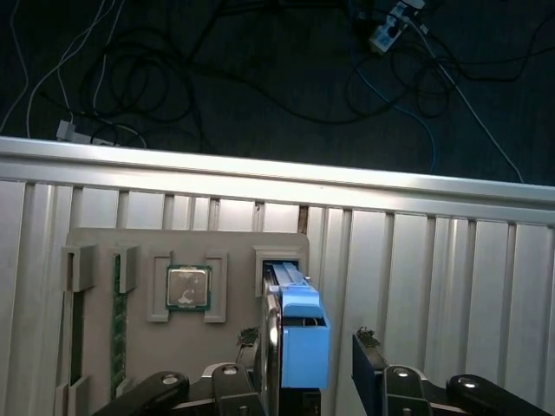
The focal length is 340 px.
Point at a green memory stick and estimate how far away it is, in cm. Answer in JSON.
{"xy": [117, 321], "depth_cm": 26.9}
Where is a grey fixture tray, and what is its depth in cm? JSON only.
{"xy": [226, 247], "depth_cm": 29.3}
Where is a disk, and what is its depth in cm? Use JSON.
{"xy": [295, 299], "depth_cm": 14.7}
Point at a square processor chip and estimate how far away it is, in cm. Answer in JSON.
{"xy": [188, 287], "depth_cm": 27.9}
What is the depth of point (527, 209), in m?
0.319
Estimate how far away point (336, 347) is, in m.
0.307
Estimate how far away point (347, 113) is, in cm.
111.6
